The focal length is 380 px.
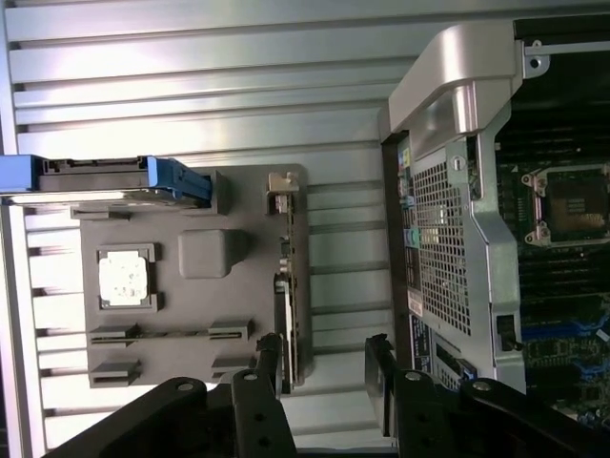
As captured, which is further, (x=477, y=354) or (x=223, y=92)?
(x=223, y=92)

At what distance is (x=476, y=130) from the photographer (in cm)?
20.5

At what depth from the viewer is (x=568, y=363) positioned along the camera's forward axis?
354mm

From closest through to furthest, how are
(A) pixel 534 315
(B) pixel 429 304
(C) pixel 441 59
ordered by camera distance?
1. (C) pixel 441 59
2. (B) pixel 429 304
3. (A) pixel 534 315

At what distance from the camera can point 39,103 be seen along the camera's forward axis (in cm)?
36.4

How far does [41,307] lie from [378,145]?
14.53 inches

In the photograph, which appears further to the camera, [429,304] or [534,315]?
[534,315]

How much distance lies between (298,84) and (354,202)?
12.7 centimetres

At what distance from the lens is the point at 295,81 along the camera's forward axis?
0.364m

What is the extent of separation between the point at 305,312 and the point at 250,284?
0.197 feet

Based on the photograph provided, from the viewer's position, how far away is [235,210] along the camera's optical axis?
1.179 ft

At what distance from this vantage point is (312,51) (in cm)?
36.2

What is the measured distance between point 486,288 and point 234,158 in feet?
0.835

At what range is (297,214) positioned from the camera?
359 millimetres

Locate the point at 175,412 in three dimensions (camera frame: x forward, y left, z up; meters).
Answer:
(0.089, 0.031, -0.043)

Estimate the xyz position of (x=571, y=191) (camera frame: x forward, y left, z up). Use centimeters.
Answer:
(34.9, -25.2, 4.0)

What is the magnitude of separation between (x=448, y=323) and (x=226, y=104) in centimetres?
27.8

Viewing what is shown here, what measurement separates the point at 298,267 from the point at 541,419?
11.12 inches

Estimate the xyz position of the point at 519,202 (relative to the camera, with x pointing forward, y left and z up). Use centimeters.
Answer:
(34.9, -20.2, 2.9)

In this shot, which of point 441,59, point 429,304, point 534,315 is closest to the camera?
point 441,59

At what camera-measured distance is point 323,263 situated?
369mm

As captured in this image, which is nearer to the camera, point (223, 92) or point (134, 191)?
point (134, 191)

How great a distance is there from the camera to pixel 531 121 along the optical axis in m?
0.345
